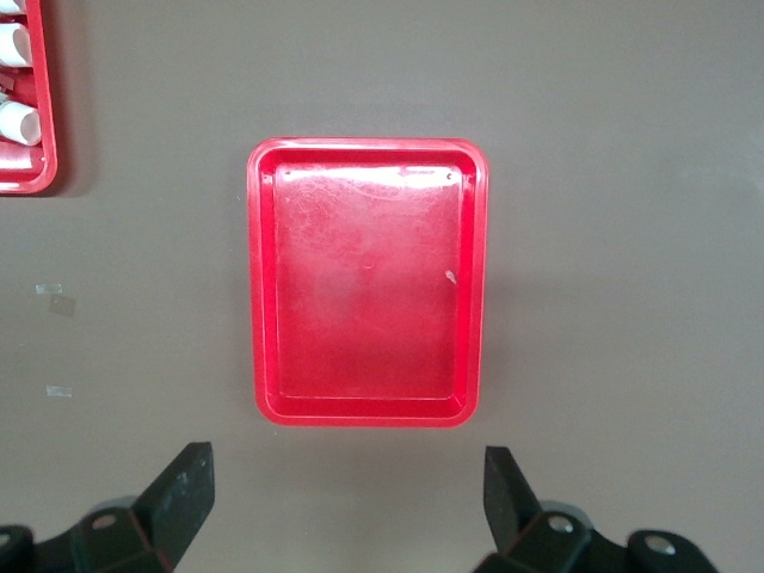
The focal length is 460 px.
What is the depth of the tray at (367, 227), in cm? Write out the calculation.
Actual span ≈ 33.1 cm
Edge pixels: (367, 139), (367, 425)
Span in the image = 425 − 139 = 286 px
Distance = focal length × actual span / span in the image = 460 × 33.1 / 286 = 53.2 cm
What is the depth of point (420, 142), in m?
0.502
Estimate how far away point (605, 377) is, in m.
0.570
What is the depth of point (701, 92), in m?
0.514
